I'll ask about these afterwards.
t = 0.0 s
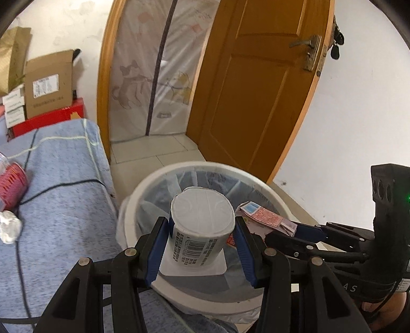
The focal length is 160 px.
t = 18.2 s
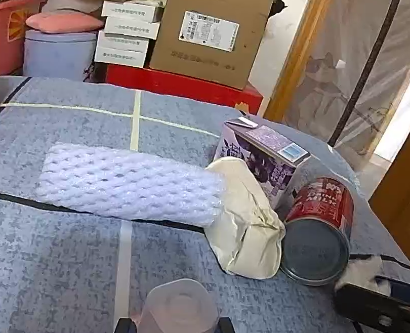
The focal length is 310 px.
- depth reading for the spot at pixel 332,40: 113.1 cm
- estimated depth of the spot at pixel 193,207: 18.0 cm
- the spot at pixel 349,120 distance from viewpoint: 132.1 cm
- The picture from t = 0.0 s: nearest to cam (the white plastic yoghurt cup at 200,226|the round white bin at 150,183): the white plastic yoghurt cup
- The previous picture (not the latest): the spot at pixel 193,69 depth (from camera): 123.4 cm
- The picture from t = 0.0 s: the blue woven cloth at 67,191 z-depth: 16.0 cm
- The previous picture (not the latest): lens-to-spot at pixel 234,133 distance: 94.9 cm
